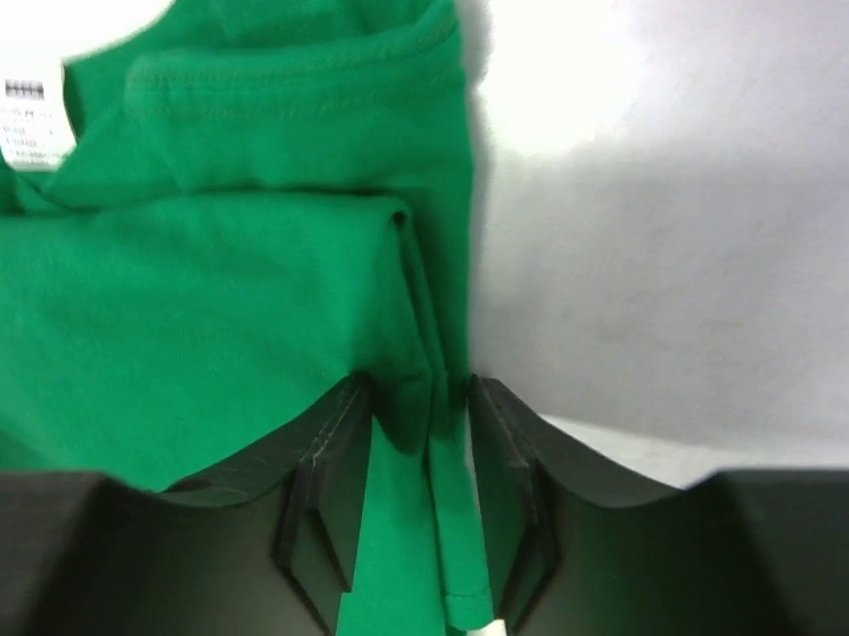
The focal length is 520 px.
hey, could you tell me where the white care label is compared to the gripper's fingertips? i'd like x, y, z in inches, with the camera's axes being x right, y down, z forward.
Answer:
(-4.3, -2.8, 0.0)
